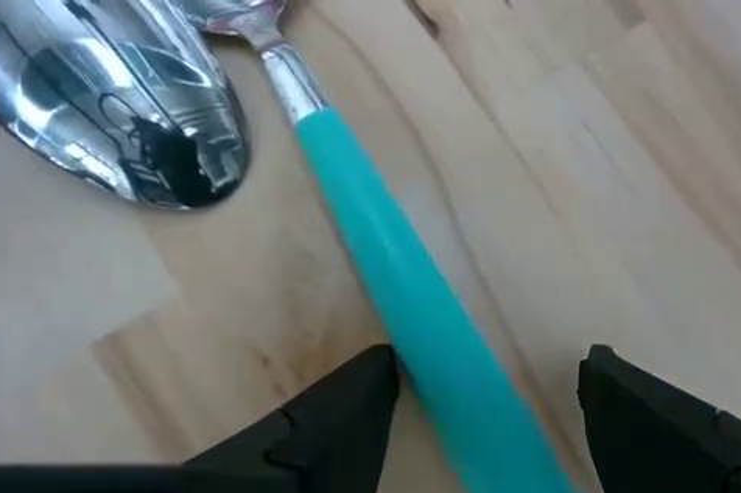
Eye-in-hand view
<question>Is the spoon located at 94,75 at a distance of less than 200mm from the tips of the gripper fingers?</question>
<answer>yes</answer>
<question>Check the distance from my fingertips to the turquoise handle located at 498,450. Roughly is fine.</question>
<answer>roughly 2cm</answer>
